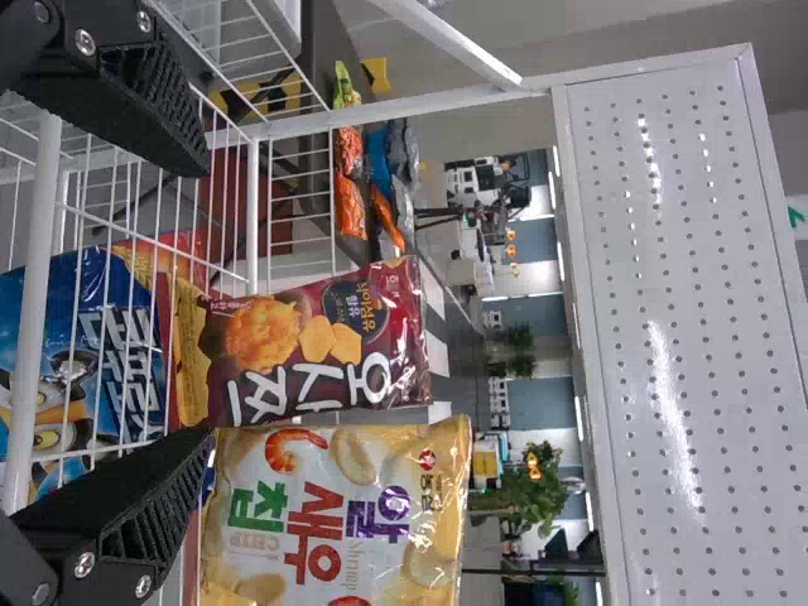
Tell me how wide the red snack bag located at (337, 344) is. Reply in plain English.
The red snack bag located at (337, 344): about 115 mm.
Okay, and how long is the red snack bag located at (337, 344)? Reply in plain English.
Looks like 208 mm.
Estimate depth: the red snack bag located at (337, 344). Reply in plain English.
Its depth is about 458 mm.
